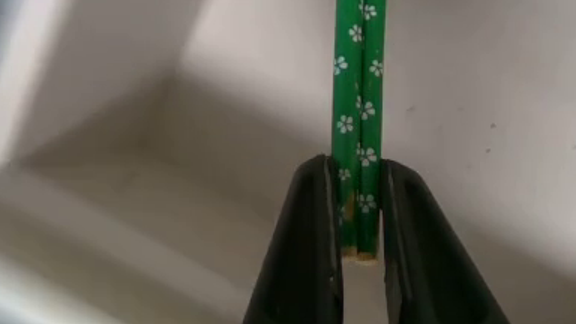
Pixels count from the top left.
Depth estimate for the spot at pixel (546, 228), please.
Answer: 31.8 cm.
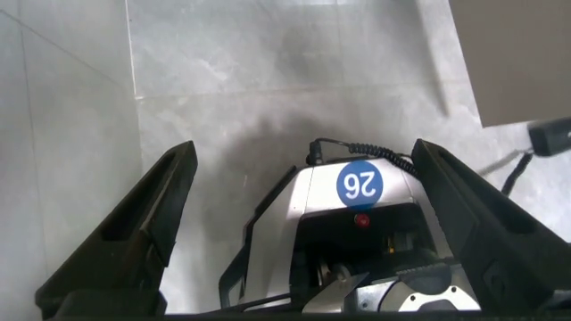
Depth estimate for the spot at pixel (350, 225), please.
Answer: 54.2 cm.
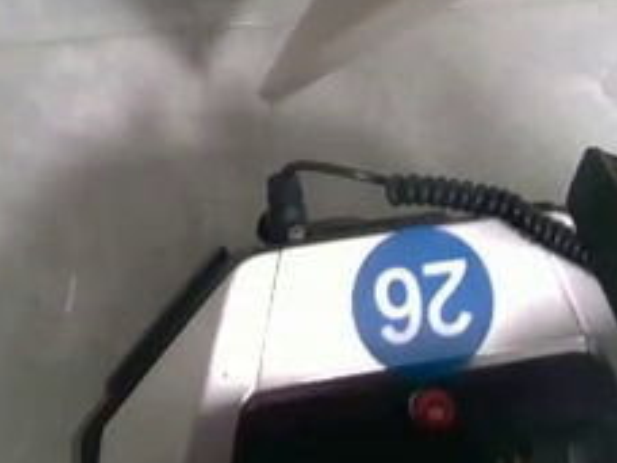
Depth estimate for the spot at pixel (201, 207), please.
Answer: 78.3 cm.
